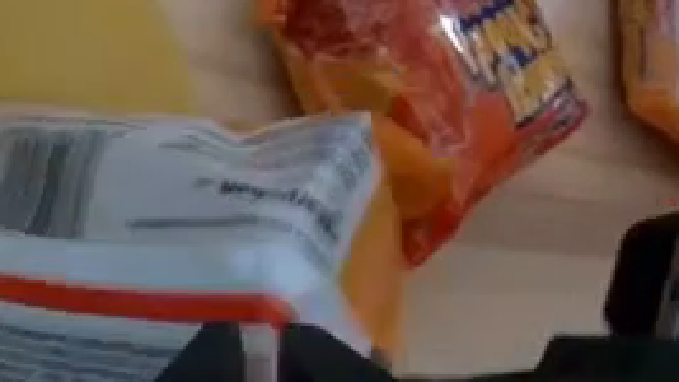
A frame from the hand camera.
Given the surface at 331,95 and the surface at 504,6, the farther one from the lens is the surface at 504,6.
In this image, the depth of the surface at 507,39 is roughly 13 inches.
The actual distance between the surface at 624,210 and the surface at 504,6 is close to 6 inches.
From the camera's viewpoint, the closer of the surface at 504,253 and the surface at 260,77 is the surface at 260,77.
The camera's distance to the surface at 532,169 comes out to 16 inches.
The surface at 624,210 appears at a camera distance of 17 inches.
